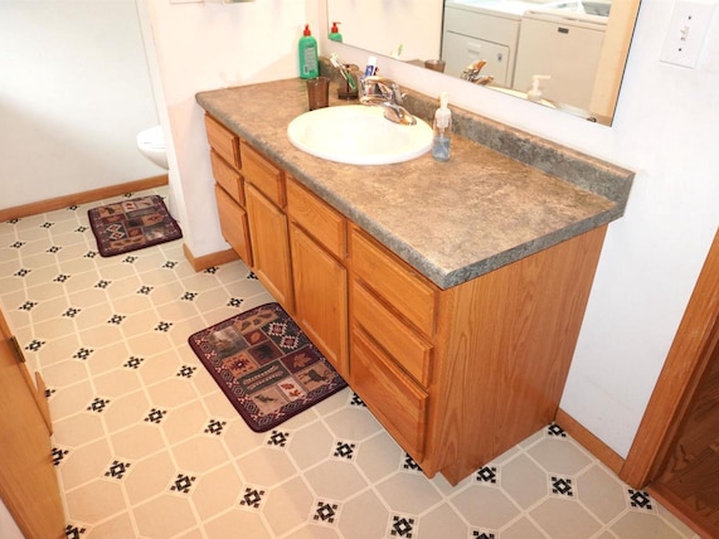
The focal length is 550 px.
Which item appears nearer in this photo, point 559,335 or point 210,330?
point 559,335

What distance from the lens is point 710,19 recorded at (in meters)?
1.06

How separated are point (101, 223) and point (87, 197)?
34 centimetres

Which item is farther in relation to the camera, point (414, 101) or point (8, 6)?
point (8, 6)

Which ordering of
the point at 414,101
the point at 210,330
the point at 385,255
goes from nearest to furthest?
the point at 385,255, the point at 414,101, the point at 210,330

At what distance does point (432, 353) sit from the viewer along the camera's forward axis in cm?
126

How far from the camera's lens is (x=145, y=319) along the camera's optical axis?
7.54 feet

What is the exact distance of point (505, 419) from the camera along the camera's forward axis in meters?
1.58

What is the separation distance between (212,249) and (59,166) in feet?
3.90

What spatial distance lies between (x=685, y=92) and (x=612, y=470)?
43.6 inches

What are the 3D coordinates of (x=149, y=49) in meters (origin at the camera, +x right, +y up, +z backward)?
(-0.81, 0.84, -2.10)

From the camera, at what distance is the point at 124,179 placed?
3276 mm

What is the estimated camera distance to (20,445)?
4.40ft

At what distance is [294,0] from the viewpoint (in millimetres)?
2198

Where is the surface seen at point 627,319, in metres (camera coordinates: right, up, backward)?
(0.71, -0.13, -1.44)

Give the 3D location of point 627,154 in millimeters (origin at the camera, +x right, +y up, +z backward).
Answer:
(642, 275, -1294)

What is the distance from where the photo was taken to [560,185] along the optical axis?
141 cm

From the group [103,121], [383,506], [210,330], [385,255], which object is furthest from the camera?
[103,121]

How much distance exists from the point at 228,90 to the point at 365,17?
615mm

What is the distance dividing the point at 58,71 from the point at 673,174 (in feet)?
9.53

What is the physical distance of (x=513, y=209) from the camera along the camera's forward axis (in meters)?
1.31

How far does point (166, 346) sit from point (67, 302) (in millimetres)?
603

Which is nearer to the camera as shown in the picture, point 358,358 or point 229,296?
point 358,358
